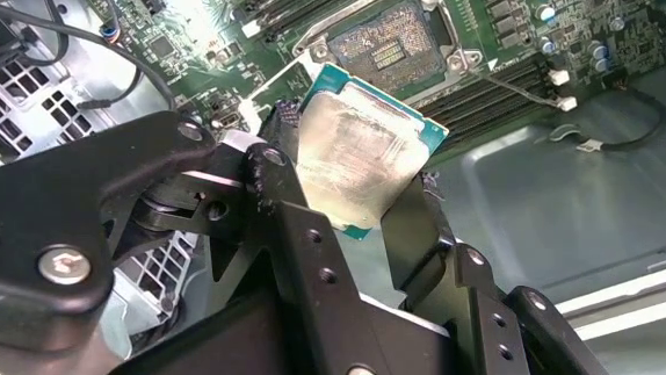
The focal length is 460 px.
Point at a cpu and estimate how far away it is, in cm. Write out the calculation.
Pixel: (363, 164)
Endpoints: (298, 124), (406, 186)
Apparent span = sqrt((406 - 298)^2 + (186 - 124)^2) = 125 px
Actual span: about 4.2 cm
Depth = focal length * actual span / apparent span = 460 * 4.2 / 125 = 15.5 cm
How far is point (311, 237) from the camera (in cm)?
8.7
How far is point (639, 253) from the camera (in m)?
0.21
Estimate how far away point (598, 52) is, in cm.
27.5
